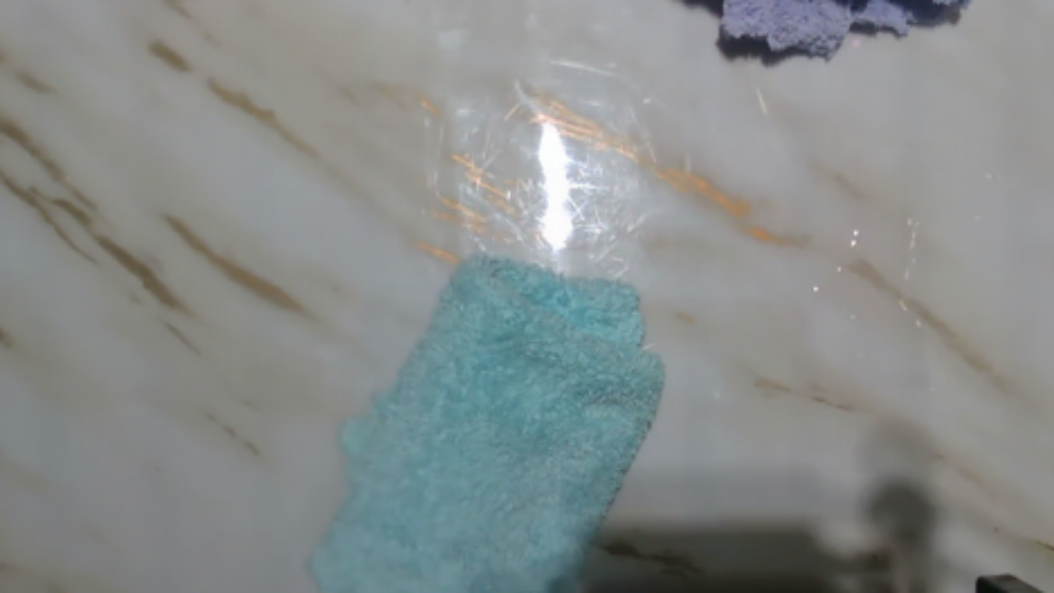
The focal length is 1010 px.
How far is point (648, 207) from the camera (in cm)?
42.6
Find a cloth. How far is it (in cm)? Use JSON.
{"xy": [491, 448], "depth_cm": 38.4}
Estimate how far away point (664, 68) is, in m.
0.425
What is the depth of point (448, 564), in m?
0.396
